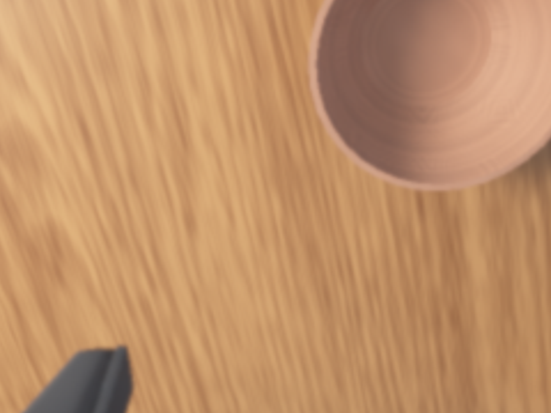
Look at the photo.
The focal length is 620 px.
(1) distance from camera to the bowl seen at (x=448, y=51)? [cm]
Solution: 28.4
(2) Farther one, pixel (x=285, y=10) or pixel (x=200, y=409)?
Solution: pixel (x=200, y=409)
(3) What depth would a depth sensor at the camera report for pixel (x=122, y=333)? [cm]
Solution: 35.6
(4) The bowl seen at (x=448, y=51) and pixel (x=471, y=95): distance? [cm]
Solution: 2.4
(5) Is pixel (x=471, y=95) farther from the camera than pixel (x=184, y=271), or is it the other way around?
Solution: pixel (x=184, y=271)
(6) What depth would a depth sensor at the camera report for pixel (x=414, y=251)? [cm]
Solution: 33.6
(7) Pixel (x=200, y=409) is how far from pixel (x=285, y=10)? [cm]
Solution: 23.5
